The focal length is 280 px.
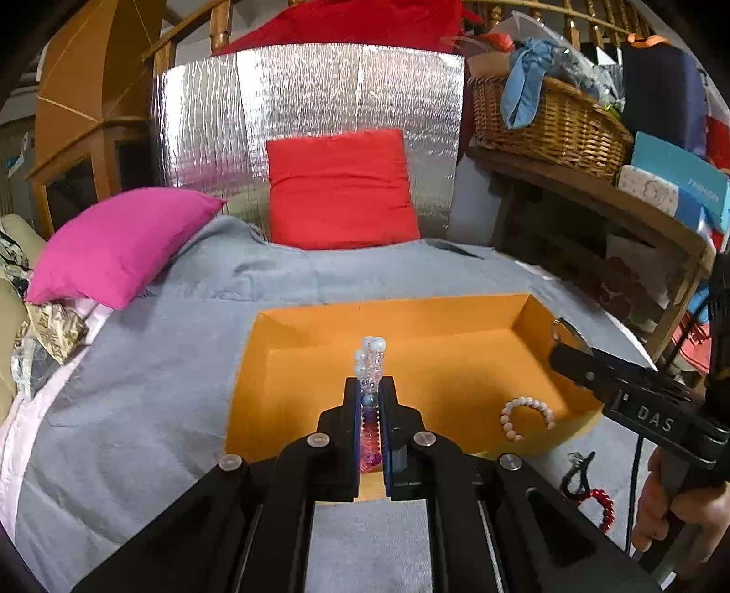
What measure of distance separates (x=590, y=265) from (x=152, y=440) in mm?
1021

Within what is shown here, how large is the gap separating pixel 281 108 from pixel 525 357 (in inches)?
34.13

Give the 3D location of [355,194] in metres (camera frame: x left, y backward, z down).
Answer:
(0.025, -0.691, -0.313)

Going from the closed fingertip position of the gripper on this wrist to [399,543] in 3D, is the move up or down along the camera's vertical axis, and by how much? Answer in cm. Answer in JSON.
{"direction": "down", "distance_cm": 14.4}

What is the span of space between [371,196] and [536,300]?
0.513 meters

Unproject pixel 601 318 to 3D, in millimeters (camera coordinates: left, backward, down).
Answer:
(-468, -408, 10)

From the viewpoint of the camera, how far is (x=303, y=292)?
1.490 feet

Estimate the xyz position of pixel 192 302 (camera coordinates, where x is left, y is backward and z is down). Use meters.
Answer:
(0.286, -0.403, -0.018)

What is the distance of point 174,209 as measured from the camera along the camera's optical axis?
1.350 feet

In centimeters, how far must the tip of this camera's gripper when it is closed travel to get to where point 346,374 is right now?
18.3

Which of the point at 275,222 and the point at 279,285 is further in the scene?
the point at 275,222

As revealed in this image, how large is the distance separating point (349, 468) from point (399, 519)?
16.9 centimetres

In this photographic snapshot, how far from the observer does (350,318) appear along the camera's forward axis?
326mm

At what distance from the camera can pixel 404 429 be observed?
0.269 ft

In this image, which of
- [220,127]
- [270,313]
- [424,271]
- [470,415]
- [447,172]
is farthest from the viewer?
[447,172]

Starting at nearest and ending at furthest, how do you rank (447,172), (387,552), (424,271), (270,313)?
(387,552)
(270,313)
(424,271)
(447,172)

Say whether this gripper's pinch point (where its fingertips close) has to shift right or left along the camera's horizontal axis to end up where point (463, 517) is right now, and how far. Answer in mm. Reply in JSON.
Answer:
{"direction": "right", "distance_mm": 21}

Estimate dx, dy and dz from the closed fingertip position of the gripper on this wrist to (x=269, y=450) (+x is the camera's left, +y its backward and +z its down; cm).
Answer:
(8.8, -9.6, 9.3)

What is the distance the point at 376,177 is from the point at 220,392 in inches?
25.89

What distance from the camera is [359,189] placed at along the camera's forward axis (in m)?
0.695

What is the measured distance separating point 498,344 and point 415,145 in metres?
0.717

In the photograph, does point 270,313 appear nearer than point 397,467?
No

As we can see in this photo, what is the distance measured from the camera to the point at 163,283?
402mm

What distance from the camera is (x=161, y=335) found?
0.350m

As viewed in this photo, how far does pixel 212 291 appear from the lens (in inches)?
16.50

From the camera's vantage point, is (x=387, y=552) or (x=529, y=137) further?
(x=529, y=137)

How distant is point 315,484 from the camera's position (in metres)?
0.063
